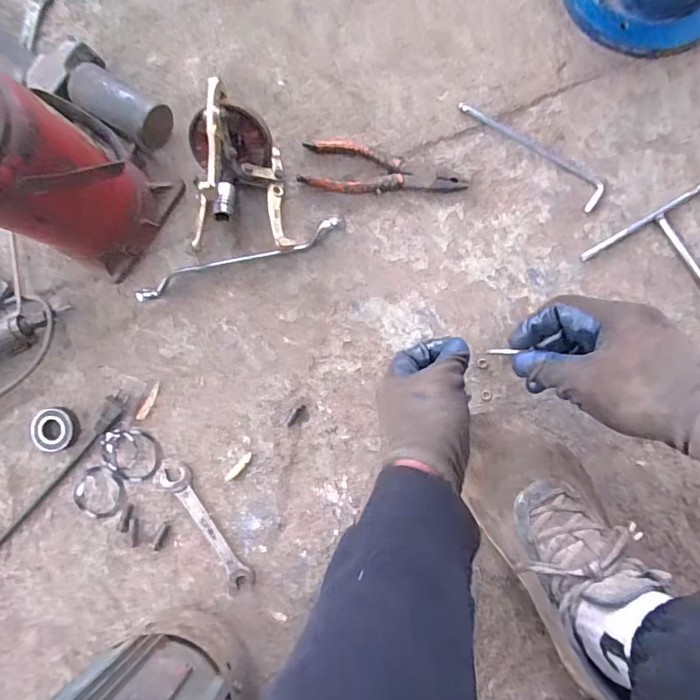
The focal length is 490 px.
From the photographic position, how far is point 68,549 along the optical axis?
0.554 m

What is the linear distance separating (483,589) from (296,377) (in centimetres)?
30.4

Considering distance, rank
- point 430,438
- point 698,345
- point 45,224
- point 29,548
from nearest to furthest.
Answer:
point 430,438 < point 45,224 < point 698,345 < point 29,548

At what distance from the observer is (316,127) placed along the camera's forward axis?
57.0 centimetres

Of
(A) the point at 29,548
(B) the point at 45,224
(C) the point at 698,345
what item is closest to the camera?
(B) the point at 45,224

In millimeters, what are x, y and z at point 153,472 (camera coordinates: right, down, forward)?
(-226, 141, 559)

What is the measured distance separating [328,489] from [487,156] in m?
0.418

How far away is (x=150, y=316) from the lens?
1.880 ft

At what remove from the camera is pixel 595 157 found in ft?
1.762

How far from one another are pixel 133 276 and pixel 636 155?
0.587 meters

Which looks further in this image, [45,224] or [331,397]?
[331,397]

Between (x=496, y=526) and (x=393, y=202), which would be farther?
(x=393, y=202)

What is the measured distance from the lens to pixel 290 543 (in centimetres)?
54.5

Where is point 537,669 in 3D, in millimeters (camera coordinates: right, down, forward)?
(198, 337, 512)

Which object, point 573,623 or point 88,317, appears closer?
point 573,623

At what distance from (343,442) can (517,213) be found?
1.058 feet

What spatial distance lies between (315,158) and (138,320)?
284mm

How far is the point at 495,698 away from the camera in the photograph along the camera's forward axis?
0.512 m

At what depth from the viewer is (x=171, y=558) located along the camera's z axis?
1.820 ft

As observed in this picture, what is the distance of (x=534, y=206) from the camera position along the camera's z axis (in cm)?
54.3

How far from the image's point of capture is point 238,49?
581 mm

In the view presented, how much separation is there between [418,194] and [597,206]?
0.642ft

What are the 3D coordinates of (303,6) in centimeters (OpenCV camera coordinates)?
(-5.5, -40.6, 57.4)
